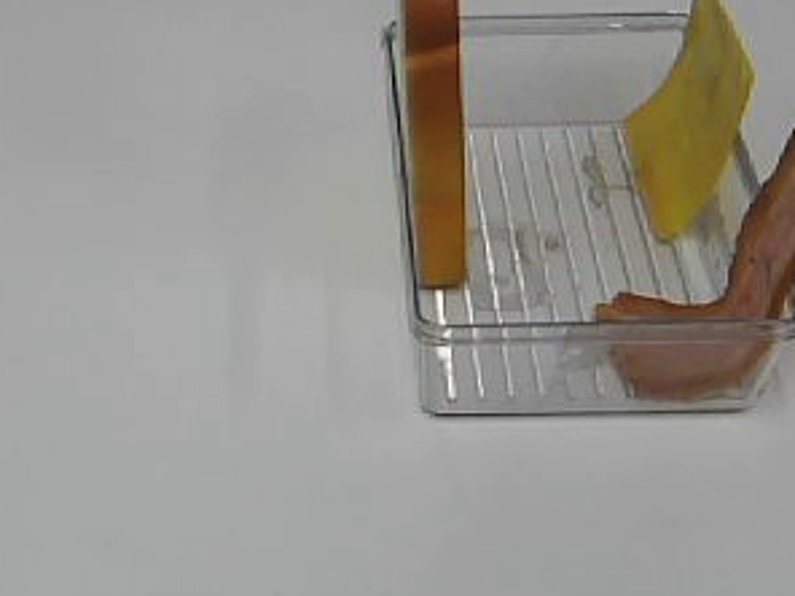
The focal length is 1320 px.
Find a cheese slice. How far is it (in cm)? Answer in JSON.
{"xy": [683, 132], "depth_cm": 54.3}
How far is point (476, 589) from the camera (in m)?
0.427
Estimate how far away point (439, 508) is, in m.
0.449
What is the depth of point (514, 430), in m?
0.472
